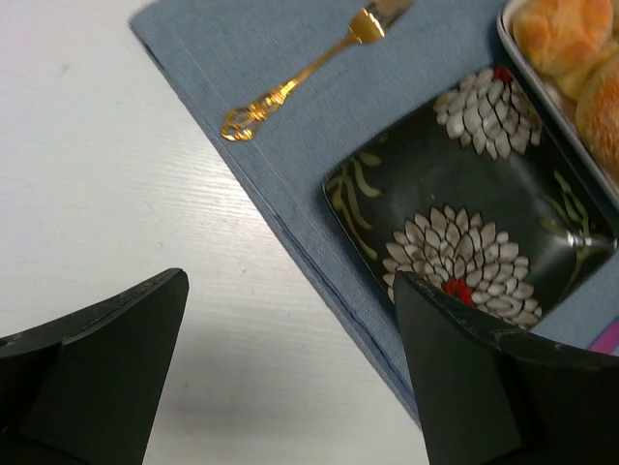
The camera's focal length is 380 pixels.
lateral offset of the bread at (559, 34) from the gripper fingers?
=> I'd say 7.9 inches to the right.
lateral offset of the gold fork from the gripper fingers?
=> I'd say 2.5 inches to the right.
Along the line the hand is pointing, how far ahead of the fingertips does the gold fork lie?
=> Roughly 10.2 inches ahead of the tips.
Distance the end effector must still advance to draw even with the bread at (559, 34)?
=> Roughly 8.7 inches ahead of the tips.
